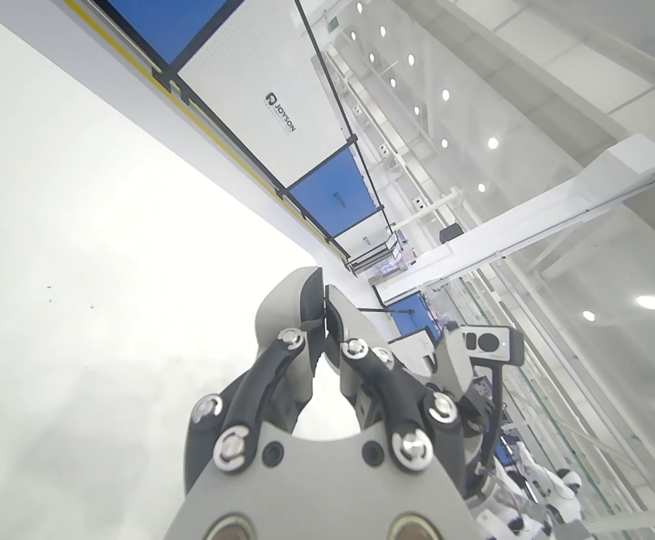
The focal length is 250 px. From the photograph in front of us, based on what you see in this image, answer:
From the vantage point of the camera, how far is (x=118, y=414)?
16.8 centimetres

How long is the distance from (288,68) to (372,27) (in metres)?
4.63

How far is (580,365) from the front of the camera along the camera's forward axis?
11.647ft

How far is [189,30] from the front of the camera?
1383 millimetres

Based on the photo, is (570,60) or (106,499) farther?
(570,60)

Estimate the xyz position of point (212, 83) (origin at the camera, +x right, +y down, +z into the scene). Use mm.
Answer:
(-762, -1237, 1613)

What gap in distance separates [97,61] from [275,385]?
6.083 ft

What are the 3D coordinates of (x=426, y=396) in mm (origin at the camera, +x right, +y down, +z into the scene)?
(31, 40, 74)

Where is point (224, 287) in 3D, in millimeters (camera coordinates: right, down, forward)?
(-154, 26, 351)

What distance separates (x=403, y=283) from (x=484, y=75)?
3.00 m

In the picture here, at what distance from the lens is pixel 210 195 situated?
0.43 m

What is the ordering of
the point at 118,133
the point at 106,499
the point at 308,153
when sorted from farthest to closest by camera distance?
the point at 308,153
the point at 118,133
the point at 106,499

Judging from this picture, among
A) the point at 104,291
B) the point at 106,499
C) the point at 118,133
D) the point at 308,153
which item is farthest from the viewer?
the point at 308,153

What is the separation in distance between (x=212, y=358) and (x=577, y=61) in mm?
3853

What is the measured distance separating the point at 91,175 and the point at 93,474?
276 millimetres

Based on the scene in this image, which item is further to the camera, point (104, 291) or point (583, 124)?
point (583, 124)

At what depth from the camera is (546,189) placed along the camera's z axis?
3058mm

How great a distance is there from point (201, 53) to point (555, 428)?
6756 mm

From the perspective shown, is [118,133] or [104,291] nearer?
[104,291]

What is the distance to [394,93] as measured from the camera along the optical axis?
5.01 meters

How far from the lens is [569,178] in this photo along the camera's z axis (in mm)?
2742

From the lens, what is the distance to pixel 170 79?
1.53m

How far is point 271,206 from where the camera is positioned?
7.597ft
